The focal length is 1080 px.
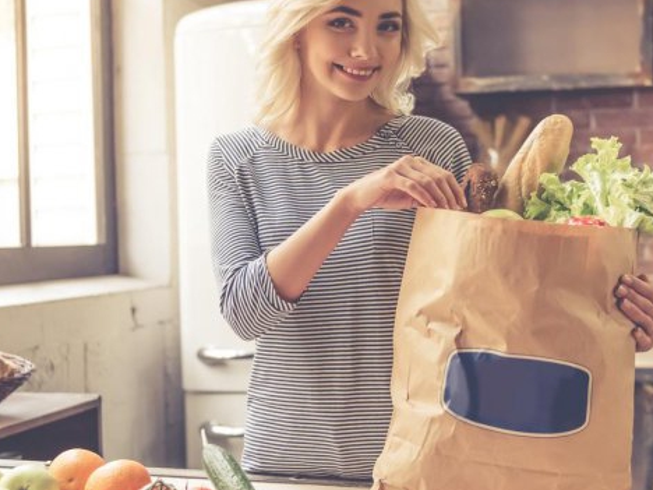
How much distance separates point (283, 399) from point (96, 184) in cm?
226

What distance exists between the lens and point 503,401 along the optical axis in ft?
3.73

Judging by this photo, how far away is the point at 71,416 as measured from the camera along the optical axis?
7.98 feet

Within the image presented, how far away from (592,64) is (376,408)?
2.31 m

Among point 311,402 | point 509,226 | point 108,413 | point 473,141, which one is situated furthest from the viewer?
point 473,141

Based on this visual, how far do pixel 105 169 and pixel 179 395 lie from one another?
2.76ft

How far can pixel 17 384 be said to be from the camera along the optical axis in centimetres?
223

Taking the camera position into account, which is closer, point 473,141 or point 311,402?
point 311,402

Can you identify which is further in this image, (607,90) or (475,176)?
(607,90)

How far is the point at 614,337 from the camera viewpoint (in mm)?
1157

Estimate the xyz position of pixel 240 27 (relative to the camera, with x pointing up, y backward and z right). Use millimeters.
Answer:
(699, -3453, -276)

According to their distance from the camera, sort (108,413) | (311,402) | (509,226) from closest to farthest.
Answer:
1. (509,226)
2. (311,402)
3. (108,413)

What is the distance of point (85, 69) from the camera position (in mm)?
3745

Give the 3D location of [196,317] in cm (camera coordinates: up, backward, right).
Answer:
(-24, -352, -43)

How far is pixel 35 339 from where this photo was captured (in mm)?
2850

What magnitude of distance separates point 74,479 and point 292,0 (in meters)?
0.79

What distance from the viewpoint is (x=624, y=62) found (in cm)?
358

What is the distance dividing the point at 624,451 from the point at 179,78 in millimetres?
2643

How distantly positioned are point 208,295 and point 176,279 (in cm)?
34

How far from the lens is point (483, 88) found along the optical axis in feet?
11.9

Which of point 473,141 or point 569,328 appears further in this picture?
point 473,141

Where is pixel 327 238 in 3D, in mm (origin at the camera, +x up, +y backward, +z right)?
(9, -1392, 1)

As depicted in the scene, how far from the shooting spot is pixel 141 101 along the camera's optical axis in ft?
12.5
